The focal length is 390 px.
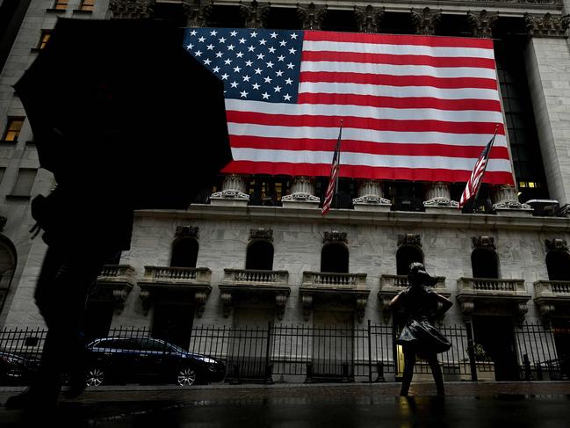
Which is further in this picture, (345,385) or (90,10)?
(90,10)

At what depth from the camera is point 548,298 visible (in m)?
20.3

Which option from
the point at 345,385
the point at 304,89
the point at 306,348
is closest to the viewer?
the point at 345,385

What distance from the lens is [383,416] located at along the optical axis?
13.5ft

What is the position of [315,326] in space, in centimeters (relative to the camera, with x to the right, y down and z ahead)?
(166, 605, 2086)

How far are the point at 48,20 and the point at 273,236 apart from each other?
2497 cm

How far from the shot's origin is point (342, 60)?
26.1 meters

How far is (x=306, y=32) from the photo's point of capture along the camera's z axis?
90.2ft

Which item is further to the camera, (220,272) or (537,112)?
(537,112)

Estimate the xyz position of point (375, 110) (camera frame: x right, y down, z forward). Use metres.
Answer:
(5.68, -6.51, 24.31)

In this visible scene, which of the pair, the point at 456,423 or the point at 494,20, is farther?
the point at 494,20

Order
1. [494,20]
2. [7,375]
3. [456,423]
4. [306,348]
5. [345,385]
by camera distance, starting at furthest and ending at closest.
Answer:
1. [494,20]
2. [306,348]
3. [7,375]
4. [345,385]
5. [456,423]

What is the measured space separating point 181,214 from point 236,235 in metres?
3.53

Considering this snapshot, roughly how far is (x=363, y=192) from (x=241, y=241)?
325 inches

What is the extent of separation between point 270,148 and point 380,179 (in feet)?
23.5

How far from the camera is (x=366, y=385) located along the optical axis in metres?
10.4

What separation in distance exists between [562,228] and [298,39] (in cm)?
2071

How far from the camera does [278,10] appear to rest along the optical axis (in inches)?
1260

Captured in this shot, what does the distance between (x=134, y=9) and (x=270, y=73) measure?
1384 centimetres

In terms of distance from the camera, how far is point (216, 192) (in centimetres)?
2414

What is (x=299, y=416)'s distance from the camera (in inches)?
163

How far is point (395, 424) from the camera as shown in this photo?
3.61 metres

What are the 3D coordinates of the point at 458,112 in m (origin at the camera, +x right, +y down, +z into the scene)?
(10.82, -6.28, 24.09)
